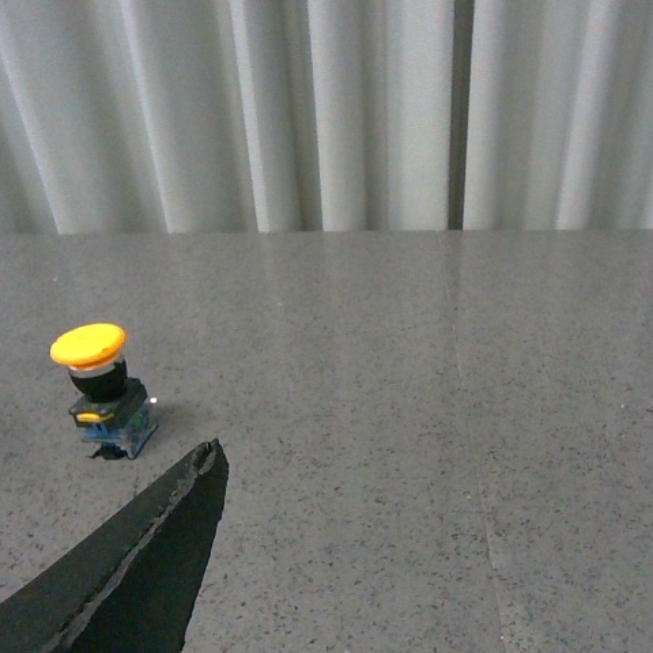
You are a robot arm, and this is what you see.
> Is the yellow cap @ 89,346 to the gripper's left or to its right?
left
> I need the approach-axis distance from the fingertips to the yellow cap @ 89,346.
18.4 cm
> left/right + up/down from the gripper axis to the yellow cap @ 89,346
17.6 cm left, 9.0 cm down
